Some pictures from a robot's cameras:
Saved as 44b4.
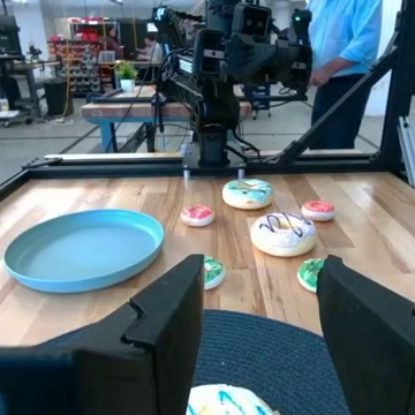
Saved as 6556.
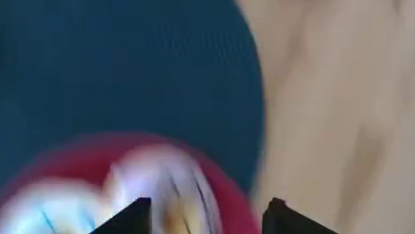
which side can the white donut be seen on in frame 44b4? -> Right.
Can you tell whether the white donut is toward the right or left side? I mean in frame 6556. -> Left.
